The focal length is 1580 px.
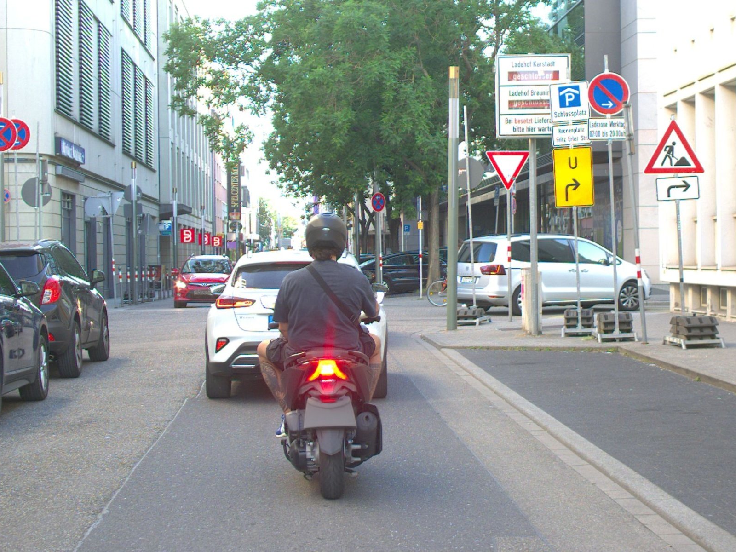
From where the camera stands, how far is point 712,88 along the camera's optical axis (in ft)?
87.9

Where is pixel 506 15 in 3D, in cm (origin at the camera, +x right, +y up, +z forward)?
(370, 692, 4215)

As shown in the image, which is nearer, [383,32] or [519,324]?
[519,324]

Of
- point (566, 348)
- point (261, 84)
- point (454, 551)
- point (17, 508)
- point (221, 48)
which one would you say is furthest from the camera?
point (261, 84)

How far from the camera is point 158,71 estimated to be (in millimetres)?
71689

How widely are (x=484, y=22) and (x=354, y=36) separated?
3967 mm

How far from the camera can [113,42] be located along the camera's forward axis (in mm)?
55965

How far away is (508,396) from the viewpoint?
1655cm

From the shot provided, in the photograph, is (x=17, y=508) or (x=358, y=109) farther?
(x=358, y=109)

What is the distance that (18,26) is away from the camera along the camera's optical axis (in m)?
43.3

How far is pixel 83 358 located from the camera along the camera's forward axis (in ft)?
60.3

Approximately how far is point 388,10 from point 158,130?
1281 inches

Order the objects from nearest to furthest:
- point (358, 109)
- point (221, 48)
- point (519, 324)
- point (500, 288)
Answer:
point (519, 324) < point (500, 288) < point (358, 109) < point (221, 48)

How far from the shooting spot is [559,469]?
1111 centimetres

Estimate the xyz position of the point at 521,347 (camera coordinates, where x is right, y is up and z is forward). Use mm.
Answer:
(2205, -1025, 22665)

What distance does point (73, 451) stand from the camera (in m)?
11.9

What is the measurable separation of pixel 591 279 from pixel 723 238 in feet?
23.0

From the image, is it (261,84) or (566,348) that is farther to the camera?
(261,84)

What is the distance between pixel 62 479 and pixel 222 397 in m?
5.10

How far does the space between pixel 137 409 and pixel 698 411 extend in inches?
206

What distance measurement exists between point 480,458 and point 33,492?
3432mm

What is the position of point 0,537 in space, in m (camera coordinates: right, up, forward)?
(-1.95, -1.38, 8.38)

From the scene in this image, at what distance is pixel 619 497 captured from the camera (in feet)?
32.3
